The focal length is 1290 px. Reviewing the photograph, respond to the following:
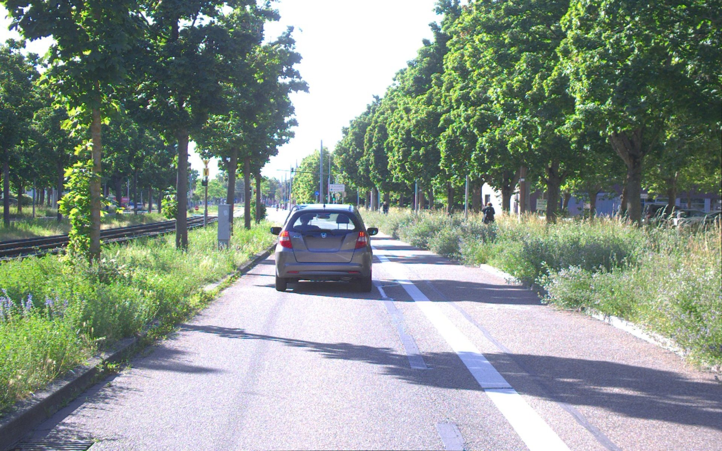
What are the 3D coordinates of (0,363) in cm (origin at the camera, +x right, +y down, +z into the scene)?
(-239, 95, 861)

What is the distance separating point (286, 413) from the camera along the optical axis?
9508 millimetres

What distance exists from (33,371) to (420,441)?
2989 millimetres

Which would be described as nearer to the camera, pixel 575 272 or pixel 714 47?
pixel 575 272

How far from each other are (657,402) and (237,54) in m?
19.5

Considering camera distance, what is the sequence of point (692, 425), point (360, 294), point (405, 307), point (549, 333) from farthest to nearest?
point (360, 294) > point (405, 307) > point (549, 333) > point (692, 425)

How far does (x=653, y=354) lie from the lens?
13286 millimetres

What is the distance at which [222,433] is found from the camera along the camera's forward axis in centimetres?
874

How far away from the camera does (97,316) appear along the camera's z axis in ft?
41.3

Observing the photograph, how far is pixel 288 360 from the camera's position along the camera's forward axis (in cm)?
1255

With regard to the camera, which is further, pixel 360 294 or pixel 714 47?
pixel 714 47

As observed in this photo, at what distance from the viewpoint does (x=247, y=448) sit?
8.15 m

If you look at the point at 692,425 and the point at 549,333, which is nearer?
the point at 692,425

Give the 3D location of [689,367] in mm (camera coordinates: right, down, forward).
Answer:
(3125, 1375, 12165)

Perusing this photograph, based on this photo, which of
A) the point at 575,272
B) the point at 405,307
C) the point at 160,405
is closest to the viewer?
the point at 160,405

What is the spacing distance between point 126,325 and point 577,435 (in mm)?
5644

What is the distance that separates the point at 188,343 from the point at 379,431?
5444 mm

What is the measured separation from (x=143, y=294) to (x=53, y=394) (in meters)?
5.53

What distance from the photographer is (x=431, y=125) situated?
6519cm

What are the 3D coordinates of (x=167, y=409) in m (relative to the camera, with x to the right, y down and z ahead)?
(-1.43, 1.40, 9.67)

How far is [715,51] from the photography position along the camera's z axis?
29.1m

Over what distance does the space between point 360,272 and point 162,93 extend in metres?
9.60

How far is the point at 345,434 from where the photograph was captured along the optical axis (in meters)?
8.69
